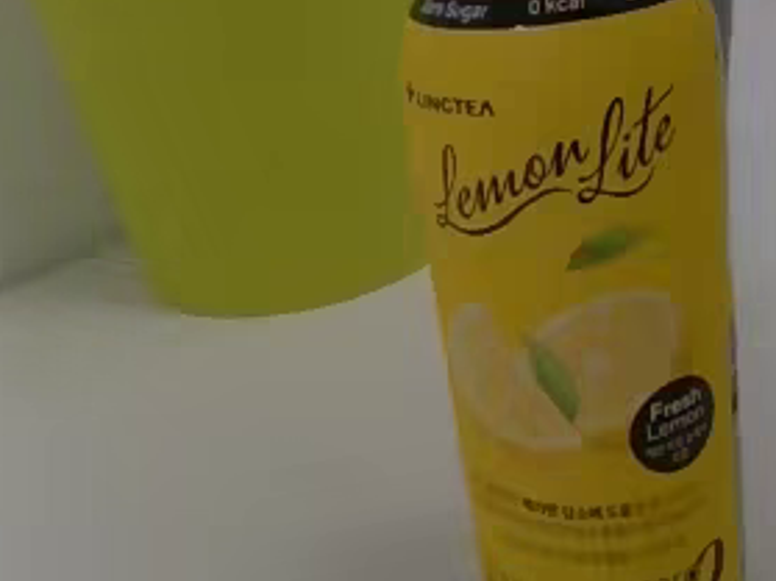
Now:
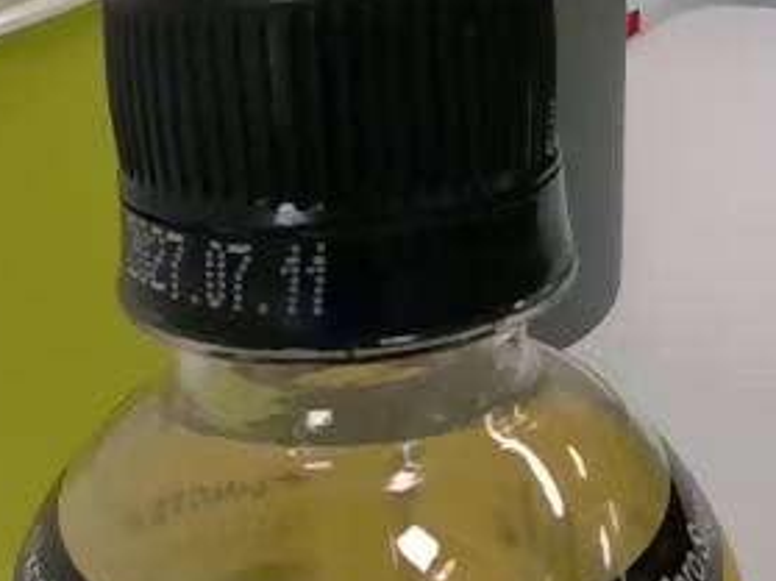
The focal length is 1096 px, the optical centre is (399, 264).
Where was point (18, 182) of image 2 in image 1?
out of view
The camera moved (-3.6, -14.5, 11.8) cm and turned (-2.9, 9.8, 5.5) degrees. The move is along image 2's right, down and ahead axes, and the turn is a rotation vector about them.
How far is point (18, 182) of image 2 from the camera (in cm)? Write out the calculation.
Same point in image 1: out of view, so can't triangulate
Depth by eye ≈ 24.8 cm
